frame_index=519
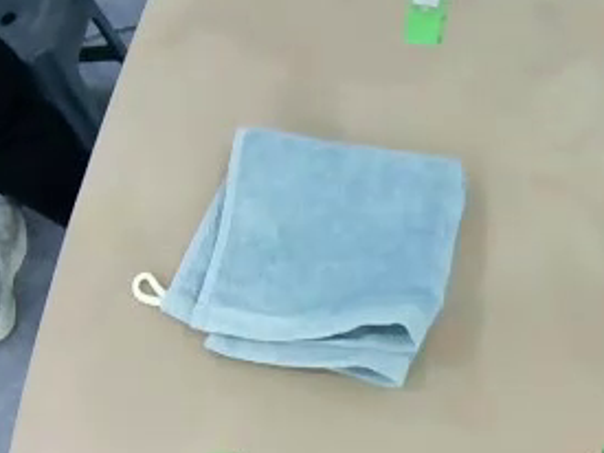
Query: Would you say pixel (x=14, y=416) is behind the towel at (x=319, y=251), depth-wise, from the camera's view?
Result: yes
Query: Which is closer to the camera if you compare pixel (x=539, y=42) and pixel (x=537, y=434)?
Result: pixel (x=537, y=434)
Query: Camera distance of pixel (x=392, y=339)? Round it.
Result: approx. 54 centimeters
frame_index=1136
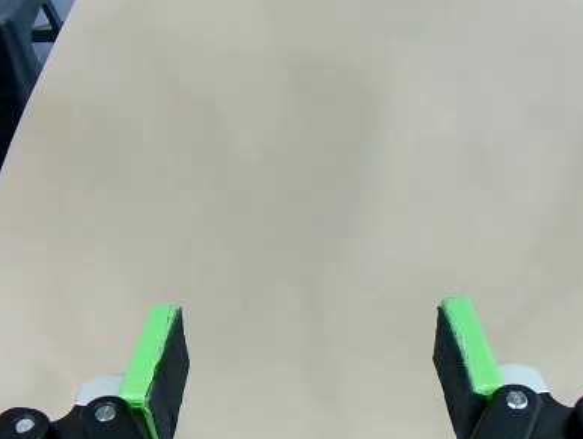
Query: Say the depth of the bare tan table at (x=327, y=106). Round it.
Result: approx. 45 centimeters
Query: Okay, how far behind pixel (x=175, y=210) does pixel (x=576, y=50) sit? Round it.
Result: approx. 12 centimeters
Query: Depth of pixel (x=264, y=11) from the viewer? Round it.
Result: approx. 50 centimeters
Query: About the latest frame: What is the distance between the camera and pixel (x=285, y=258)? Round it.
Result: approx. 39 centimeters
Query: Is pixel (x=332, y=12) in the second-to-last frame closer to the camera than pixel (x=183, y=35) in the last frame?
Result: no
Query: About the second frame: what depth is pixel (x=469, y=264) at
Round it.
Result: approx. 40 centimeters
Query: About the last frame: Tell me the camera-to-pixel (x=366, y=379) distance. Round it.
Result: approx. 35 centimeters
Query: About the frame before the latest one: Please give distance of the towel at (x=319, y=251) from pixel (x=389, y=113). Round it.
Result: approx. 14 centimeters
